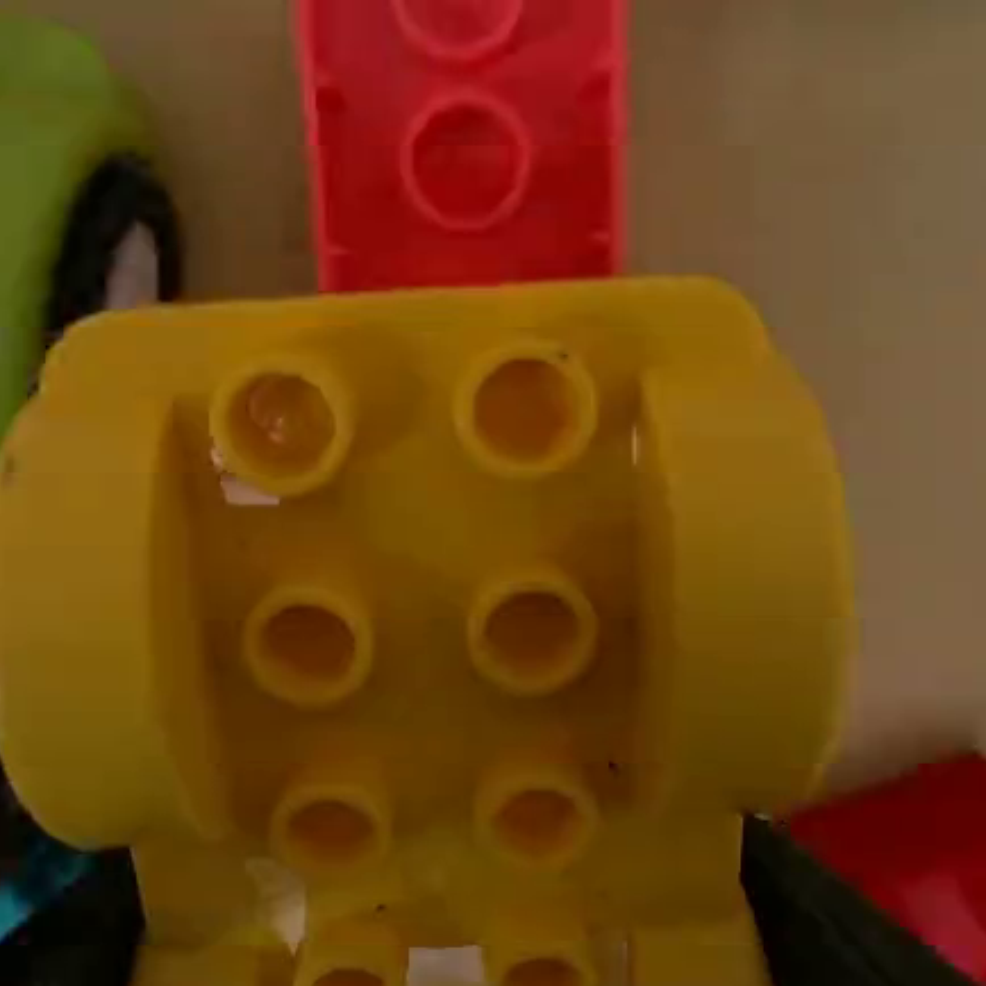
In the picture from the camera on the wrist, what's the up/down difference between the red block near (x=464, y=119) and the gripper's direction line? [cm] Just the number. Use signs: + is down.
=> -7.3
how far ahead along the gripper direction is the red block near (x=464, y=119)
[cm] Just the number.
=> 2.6
